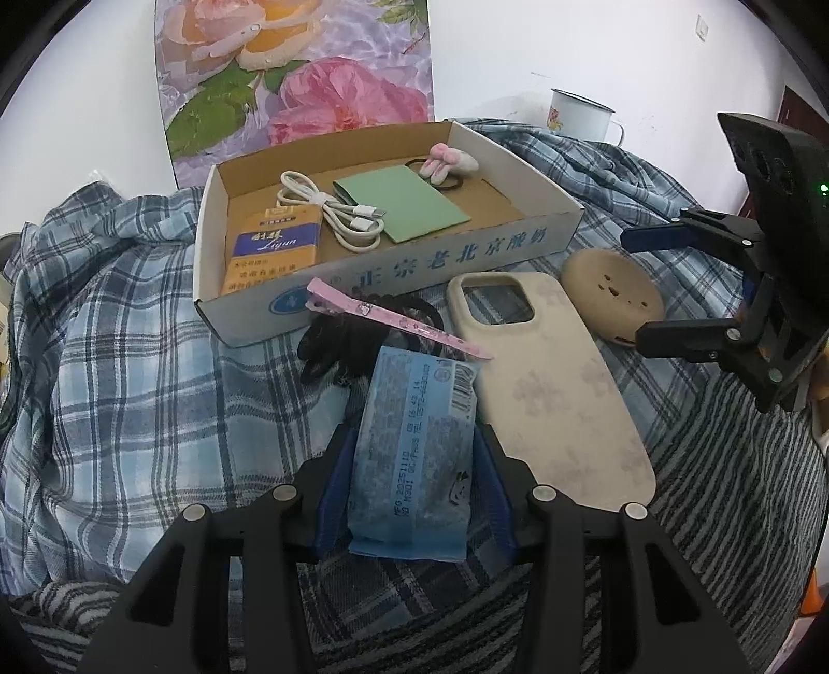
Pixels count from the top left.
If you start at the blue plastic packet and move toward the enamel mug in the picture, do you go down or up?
up
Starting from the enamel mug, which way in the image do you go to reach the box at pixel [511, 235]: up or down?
down
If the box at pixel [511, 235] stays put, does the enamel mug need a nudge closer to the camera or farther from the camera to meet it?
closer
